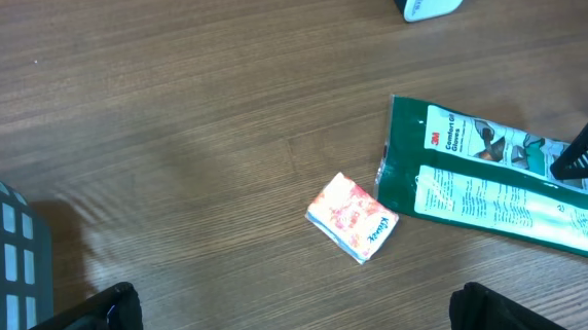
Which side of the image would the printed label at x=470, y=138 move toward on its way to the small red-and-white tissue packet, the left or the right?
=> Left.
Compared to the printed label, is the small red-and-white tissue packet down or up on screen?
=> Down.
